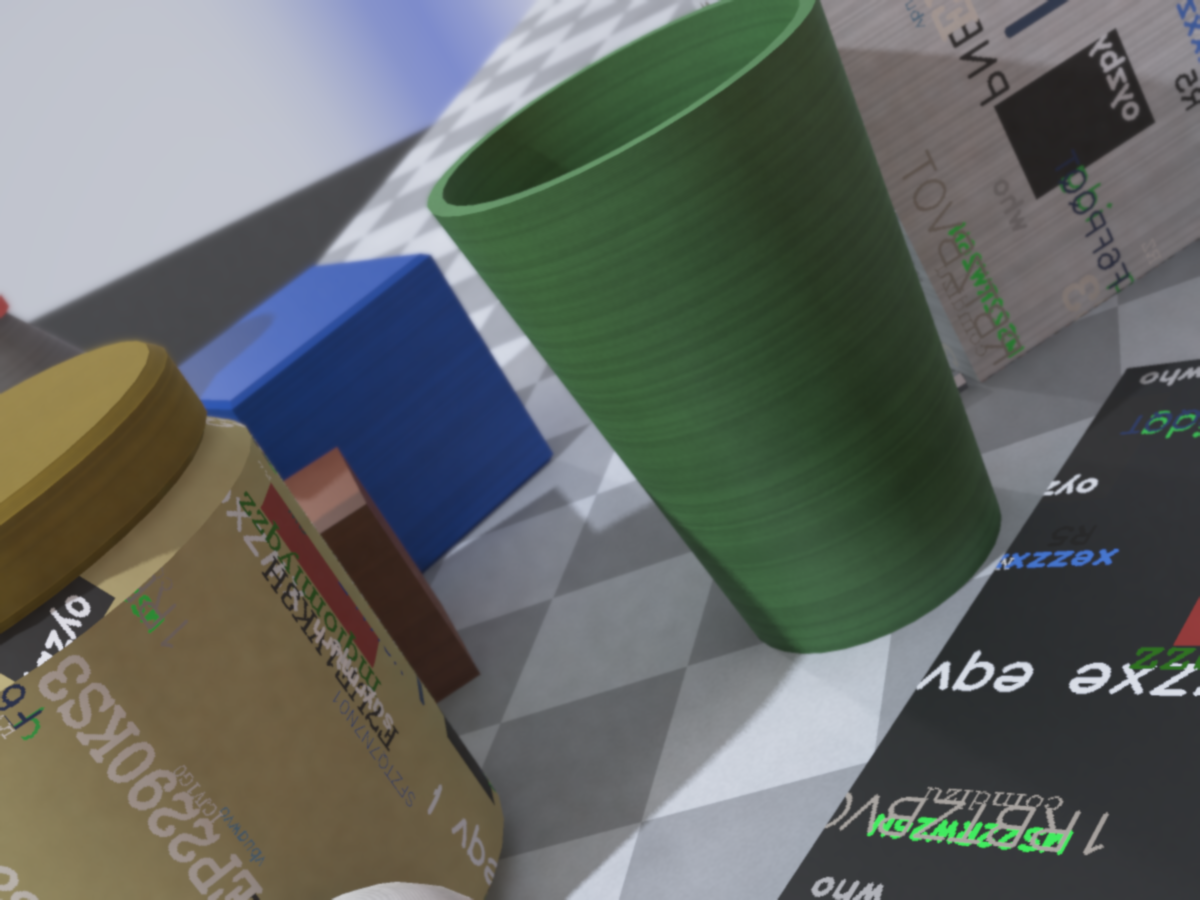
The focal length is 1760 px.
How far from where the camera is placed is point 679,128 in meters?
0.26

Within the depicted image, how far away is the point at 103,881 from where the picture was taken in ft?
0.81

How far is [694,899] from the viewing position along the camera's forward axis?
26.6 centimetres

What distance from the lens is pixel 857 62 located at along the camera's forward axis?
1.099ft

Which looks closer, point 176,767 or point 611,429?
point 176,767

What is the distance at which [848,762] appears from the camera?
10.86 inches

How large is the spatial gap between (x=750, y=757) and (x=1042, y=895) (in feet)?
0.26

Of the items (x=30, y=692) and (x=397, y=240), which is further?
(x=397, y=240)

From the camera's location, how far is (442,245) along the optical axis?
69.3 centimetres

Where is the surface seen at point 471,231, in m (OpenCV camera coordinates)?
(-0.020, -0.034, 0.273)

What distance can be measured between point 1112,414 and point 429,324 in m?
0.18

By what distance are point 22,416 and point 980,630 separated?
0.15 m

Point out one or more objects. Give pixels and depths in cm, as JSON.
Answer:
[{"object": "cube", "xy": [378, 395], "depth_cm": 41.5}]

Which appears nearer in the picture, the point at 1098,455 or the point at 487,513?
the point at 1098,455

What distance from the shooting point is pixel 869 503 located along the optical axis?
0.945 ft

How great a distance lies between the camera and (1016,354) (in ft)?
1.18

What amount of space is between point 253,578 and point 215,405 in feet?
0.49

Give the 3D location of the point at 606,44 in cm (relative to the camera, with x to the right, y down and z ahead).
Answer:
(0.3, -20.1, 87.0)
